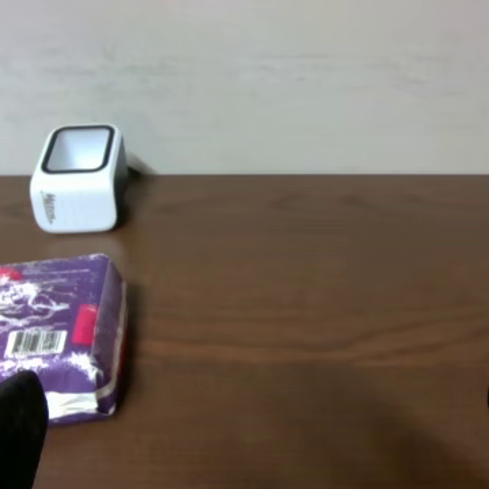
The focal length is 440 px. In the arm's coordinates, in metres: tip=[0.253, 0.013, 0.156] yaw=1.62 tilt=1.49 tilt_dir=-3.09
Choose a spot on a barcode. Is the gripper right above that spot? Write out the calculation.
Barcode: at (35, 341)
Going straight down, the gripper lands: below the image
Gap right in the image ≈ -0.132 m
Gap up in the image ≈ 0.130 m
Image right, in the arm's axes = (cos(yaw), sin(yaw)) = (cos(1.62), sin(1.62)) = (-0.049, 0.999)
Image up, in the arm's axes = (-sin(yaw), cos(yaw)) = (-0.999, -0.049)
Move = gap right × image right + gap up × image up = -0.132 × (-0.049, 0.999) + 0.130 × (-0.999, -0.049) = (-0.123, -0.138) m
New position = tip + move = (0.253, 0.013) + (-0.123, -0.138) = (0.130, -0.125) m
Distance to move = √((-0.123)² + (-0.138)²) = 0.185 m
Lined up (within 0.02 m)? 0.185 ≥ 0.02, so no
